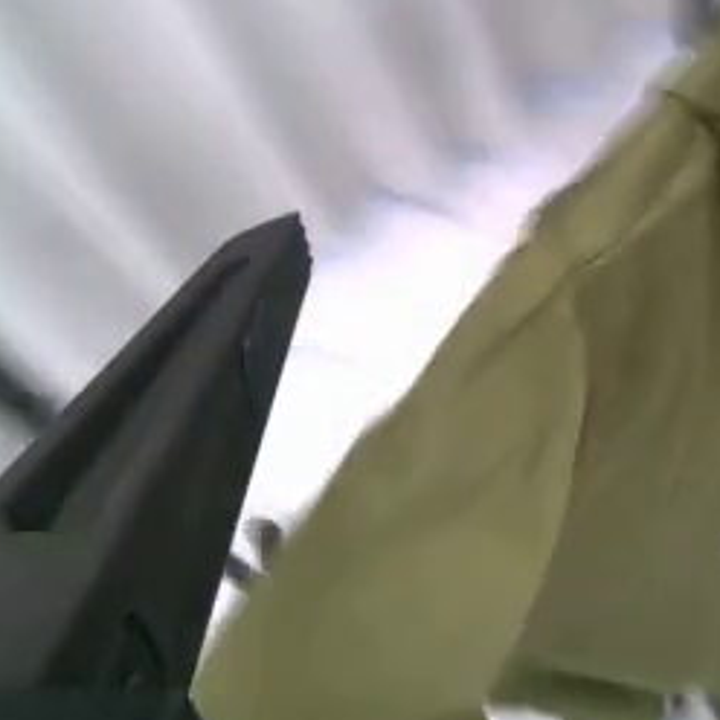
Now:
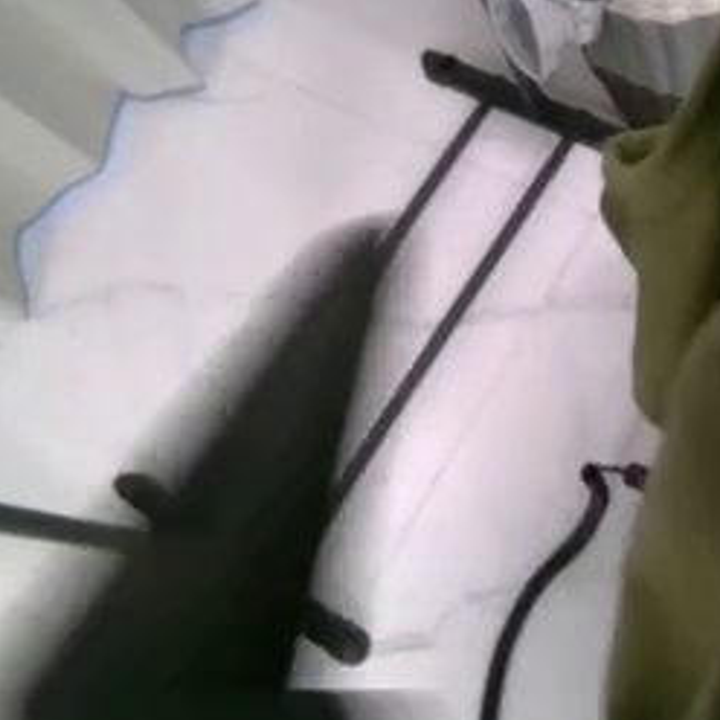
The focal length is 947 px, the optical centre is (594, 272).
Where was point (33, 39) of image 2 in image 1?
[334, 125]
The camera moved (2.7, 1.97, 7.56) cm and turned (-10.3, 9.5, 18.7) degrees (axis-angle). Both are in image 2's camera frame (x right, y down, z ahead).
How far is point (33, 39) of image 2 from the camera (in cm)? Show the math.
Match in image 1: (334, 125)
Lens distortion: too large to triangulate
Depth by eye ≈ 129.7 cm
